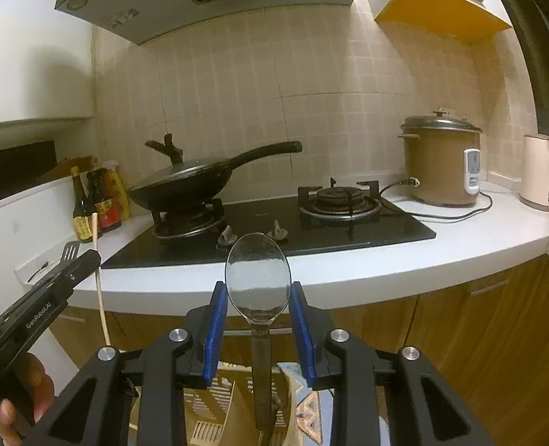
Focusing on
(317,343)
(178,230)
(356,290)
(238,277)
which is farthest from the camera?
(178,230)

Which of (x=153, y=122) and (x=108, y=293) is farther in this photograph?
(x=153, y=122)

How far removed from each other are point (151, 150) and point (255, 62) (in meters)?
0.532

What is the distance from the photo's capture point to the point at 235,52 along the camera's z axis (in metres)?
0.725

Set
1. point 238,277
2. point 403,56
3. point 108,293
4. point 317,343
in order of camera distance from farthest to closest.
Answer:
point 403,56
point 108,293
point 238,277
point 317,343

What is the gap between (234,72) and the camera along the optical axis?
2.470 ft

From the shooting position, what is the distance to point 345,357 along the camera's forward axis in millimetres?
66

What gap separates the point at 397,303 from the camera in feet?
1.173

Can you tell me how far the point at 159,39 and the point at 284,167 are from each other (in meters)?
0.764

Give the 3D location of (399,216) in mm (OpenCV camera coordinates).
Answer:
(288, -17, 504)

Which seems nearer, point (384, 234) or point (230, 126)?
point (384, 234)

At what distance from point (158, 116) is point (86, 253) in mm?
837

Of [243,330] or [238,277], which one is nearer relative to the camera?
[238,277]

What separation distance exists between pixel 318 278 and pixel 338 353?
10.70 inches

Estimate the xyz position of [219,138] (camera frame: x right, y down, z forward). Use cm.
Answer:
(-19.7, -31.2, 83.6)

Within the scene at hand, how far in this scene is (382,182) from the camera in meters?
0.851

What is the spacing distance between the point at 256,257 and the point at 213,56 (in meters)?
0.905

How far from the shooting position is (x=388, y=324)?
374 mm

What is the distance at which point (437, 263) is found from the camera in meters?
0.315

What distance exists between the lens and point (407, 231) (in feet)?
1.406

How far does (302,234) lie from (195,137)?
0.606 meters

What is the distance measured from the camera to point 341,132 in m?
0.815

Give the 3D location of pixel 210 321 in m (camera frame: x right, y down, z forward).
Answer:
(-0.025, 0.039, 0.087)
